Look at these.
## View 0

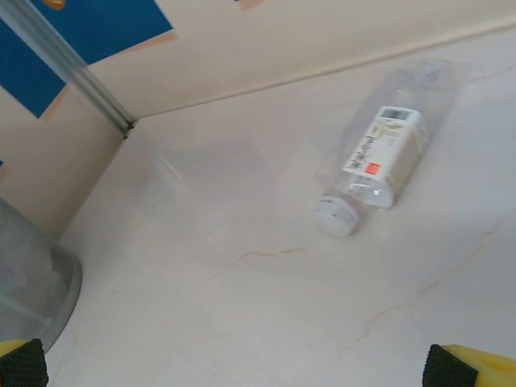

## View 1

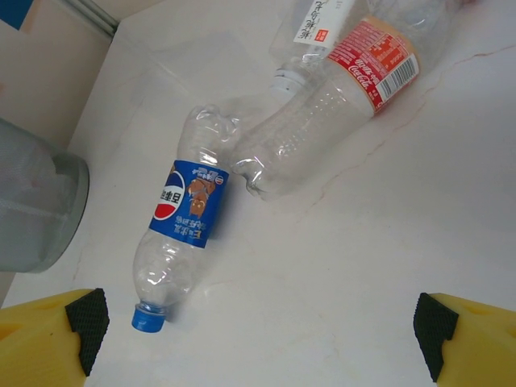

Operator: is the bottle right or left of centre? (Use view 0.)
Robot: right
